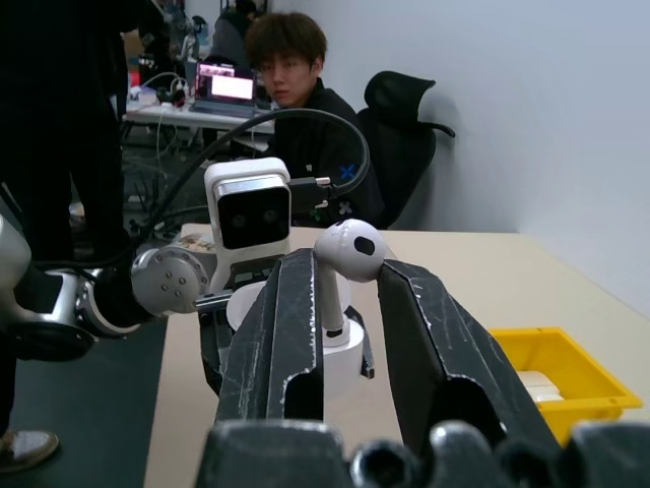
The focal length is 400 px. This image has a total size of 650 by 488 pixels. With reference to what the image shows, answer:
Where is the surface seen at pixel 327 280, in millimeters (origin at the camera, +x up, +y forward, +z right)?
(-11, 117, 2)

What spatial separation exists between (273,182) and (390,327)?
0.142 meters

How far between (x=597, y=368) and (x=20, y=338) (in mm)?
556

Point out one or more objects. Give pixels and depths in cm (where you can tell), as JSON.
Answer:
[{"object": "person", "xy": [327, 144]}, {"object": "open case", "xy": [344, 364]}, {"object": "earbud", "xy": [344, 263], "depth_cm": 9.7}]

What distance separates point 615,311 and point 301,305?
0.780 m

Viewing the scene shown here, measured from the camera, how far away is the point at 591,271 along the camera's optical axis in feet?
2.511

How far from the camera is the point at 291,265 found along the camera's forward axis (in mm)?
84

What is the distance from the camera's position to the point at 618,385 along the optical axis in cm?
39.6

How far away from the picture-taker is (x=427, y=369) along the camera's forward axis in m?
0.064

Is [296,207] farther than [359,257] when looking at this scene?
Yes

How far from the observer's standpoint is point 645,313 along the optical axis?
0.666m

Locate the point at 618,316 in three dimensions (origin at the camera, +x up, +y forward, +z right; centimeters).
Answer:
(-12.3, 64.6, 49.0)

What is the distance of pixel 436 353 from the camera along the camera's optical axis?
0.207ft

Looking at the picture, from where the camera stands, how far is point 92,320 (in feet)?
1.124

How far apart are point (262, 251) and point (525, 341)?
370 mm

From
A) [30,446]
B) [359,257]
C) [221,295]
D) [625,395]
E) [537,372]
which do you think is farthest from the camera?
[30,446]

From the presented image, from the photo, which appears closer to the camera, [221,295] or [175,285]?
[221,295]

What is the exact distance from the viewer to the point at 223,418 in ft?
0.178
